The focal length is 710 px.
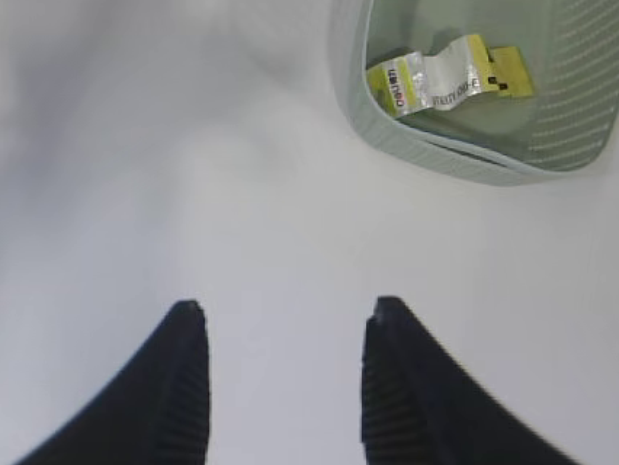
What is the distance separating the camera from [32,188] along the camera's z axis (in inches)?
17.27

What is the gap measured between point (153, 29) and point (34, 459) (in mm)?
426

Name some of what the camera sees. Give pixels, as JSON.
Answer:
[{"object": "green basket", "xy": [352, 39]}]

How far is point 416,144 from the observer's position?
41.3 centimetres

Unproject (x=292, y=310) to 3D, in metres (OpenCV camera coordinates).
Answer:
(-0.011, 0.048, 0.451)

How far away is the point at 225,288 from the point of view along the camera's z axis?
447 mm

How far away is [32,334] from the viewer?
0.427m

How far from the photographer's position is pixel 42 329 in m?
0.428

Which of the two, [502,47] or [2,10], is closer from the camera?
[2,10]

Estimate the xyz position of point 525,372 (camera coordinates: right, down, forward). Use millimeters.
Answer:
(136, 88, 466)

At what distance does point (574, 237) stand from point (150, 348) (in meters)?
0.433

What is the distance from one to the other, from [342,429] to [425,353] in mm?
361

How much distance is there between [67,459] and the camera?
76 millimetres

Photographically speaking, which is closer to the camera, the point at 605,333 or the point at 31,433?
the point at 31,433

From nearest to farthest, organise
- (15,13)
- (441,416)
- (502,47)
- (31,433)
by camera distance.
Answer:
(441,416)
(31,433)
(15,13)
(502,47)

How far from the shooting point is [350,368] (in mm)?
451

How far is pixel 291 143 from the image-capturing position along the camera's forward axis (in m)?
0.467

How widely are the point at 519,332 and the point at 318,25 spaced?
24.2cm
